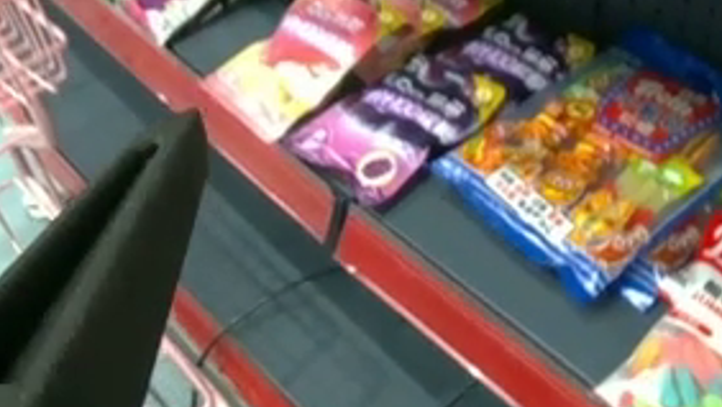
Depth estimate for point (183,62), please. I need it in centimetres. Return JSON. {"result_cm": 79.4}
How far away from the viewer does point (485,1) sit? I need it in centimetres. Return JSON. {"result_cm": 78.4}
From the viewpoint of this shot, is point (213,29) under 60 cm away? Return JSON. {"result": false}
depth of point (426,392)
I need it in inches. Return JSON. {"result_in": 38.4}
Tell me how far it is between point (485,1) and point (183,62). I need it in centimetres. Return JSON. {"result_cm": 28.4}
